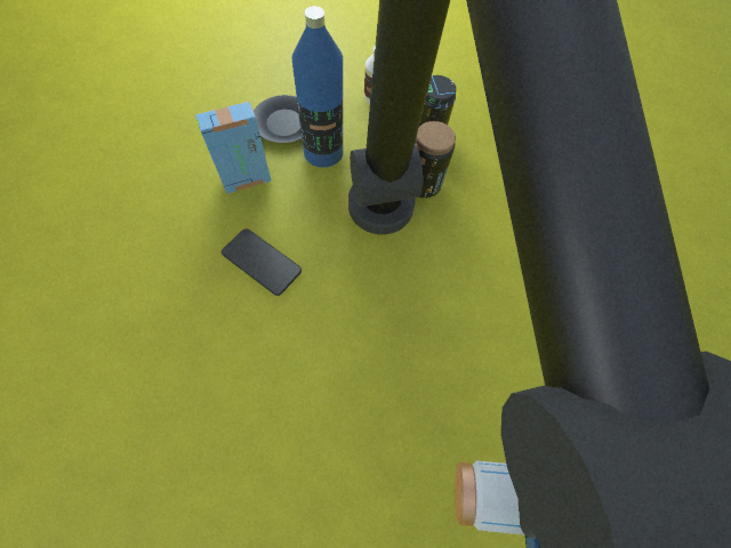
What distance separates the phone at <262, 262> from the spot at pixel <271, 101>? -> The distance of the phone at <262, 262> from the spot at pixel <271, 101> is about 412mm.
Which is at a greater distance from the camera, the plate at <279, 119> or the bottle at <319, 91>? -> Given the plate at <279, 119> and the bottle at <319, 91>, the farther one from the lens is the plate.
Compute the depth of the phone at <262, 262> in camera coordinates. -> The phone at <262, 262> lies at roughly 801mm from the camera.
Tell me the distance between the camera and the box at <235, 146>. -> From the viewpoint of this photo, the box at <235, 146> is 773mm away.
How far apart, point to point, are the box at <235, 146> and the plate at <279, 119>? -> From the box at <235, 146> to the plate at <279, 119> it is 227mm.
